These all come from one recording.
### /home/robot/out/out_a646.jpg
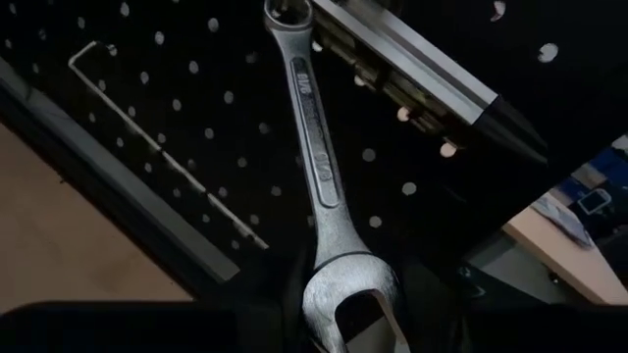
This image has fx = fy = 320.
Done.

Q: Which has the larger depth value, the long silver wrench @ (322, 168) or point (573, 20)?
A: Point (573, 20)
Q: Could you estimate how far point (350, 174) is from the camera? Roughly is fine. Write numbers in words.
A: Twenty-one centimetres
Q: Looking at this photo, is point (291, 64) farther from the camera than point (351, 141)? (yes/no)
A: No
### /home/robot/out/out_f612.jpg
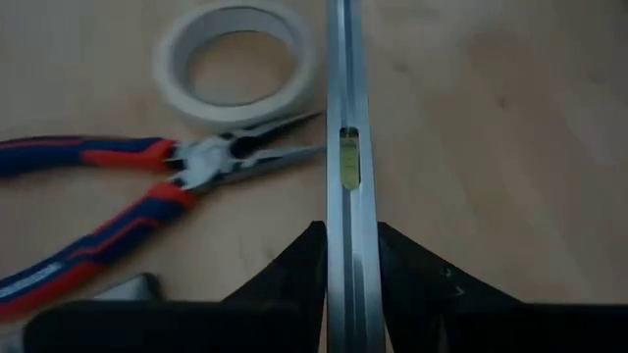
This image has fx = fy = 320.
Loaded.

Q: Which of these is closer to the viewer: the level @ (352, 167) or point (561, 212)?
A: The level @ (352, 167)
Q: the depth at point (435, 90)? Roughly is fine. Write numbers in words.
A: Twenty-one centimetres
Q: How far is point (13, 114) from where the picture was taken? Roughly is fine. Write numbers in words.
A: Twenty centimetres
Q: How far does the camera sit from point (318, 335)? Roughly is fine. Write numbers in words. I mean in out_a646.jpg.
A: Eight centimetres
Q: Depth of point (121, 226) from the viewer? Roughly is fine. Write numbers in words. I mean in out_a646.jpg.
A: Twenty-seven centimetres
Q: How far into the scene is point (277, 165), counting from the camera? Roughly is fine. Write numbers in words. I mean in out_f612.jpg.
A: Eighteen centimetres
